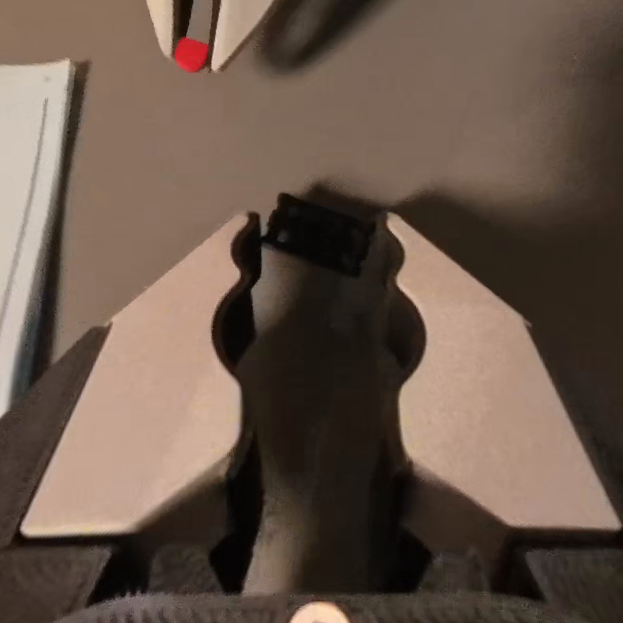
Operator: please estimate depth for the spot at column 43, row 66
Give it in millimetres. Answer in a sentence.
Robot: Along the camera's viewing axis, the spot at column 43, row 66 is 176 mm out.
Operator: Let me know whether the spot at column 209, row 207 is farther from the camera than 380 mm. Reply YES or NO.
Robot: NO
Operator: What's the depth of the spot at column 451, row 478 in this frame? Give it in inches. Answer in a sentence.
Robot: The spot at column 451, row 478 is at a depth of 2.8 in.
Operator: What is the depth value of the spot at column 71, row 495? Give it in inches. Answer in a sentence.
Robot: The distance between the lens and the spot at column 71, row 495 is 2.7 in.
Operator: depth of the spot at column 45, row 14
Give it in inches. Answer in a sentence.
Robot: Looking through the camera, the spot at column 45, row 14 is about 7.3 in away.
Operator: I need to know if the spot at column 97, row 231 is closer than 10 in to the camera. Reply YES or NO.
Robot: YES
